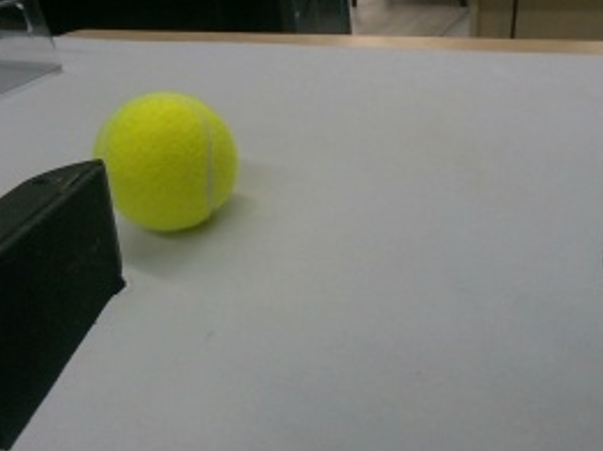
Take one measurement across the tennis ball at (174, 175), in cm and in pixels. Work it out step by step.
Real size ≈ 6.3 cm
Edge pixels: (144, 94), (193, 223)
Size in the image = sqrt((193 - 144)^2 + (223 - 94)^2) = 138 px
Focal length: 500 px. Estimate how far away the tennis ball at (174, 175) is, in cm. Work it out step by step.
Depth = focal length * real size / size in the image = 500 * 6.3 / 138 = 22.8 cm
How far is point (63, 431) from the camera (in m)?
0.16
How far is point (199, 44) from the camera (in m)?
0.55
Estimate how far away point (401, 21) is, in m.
3.03
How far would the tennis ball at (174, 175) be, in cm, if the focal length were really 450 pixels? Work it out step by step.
Depth = focal length * real size / size in the image = 450 * 6.3 / 138 = 20.5 cm
